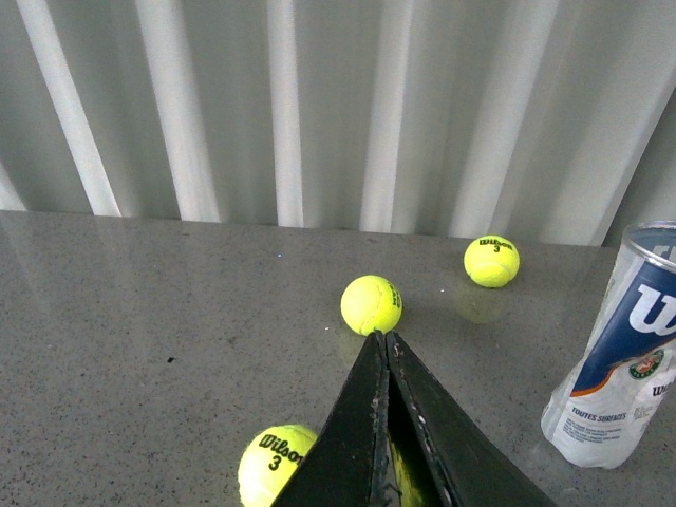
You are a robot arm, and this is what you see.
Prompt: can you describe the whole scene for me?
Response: a few yellow-green wilson tennis balls are spread out on a dark speckled surface, with a clear wilson can with a blue and white label on the right. dark gripper fingers reach in from the bottom, and there's a pale grey pleated curtain or panel at the back.

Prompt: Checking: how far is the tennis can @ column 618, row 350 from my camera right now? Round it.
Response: around 28cm

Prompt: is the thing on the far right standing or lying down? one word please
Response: standing

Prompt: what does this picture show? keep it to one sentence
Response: a dark gripper over a speckled grey surface with some tennis balls and a wilson can on it.

